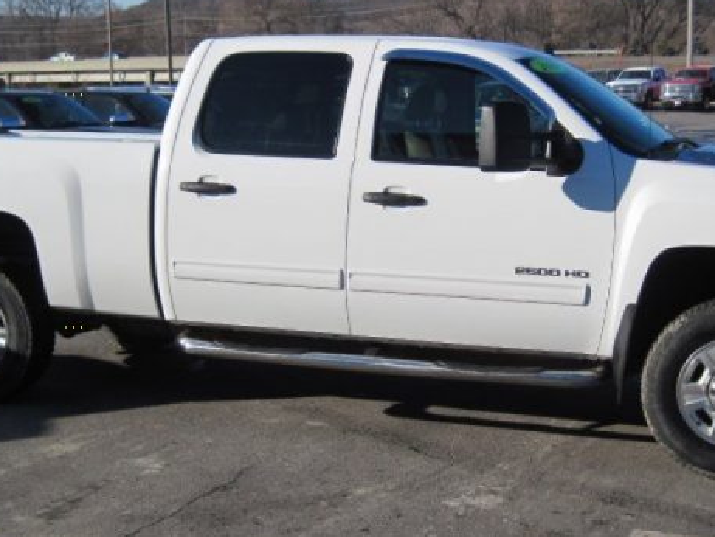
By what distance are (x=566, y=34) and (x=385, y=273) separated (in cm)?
4657

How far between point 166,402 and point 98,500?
1612mm

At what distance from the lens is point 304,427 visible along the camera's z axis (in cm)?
606

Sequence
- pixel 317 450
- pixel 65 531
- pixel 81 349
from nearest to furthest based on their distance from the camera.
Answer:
pixel 65 531 < pixel 317 450 < pixel 81 349

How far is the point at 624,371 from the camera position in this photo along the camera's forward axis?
5244mm

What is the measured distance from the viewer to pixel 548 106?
5.38m

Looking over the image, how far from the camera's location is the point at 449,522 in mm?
4721

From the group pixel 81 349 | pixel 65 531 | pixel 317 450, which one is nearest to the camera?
pixel 65 531

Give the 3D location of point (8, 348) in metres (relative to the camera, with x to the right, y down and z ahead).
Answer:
(-1.98, 0.45, 6.41)

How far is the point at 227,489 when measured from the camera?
16.9 ft

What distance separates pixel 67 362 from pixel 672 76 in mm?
45543

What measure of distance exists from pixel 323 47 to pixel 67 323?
226 cm

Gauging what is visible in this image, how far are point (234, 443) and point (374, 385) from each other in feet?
4.33

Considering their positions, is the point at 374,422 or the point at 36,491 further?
the point at 374,422

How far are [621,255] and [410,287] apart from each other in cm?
102

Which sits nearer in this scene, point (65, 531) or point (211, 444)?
point (65, 531)

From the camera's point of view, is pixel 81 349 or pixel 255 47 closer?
pixel 255 47

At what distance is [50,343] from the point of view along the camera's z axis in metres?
6.50

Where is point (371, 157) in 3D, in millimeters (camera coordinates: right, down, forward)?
(69, -545, 5502)

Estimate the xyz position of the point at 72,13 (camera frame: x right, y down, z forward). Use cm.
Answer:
(-1871, -1674, 7364)

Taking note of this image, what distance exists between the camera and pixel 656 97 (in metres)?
49.4

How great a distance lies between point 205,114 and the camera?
5.87 metres

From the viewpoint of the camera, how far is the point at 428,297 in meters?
5.44
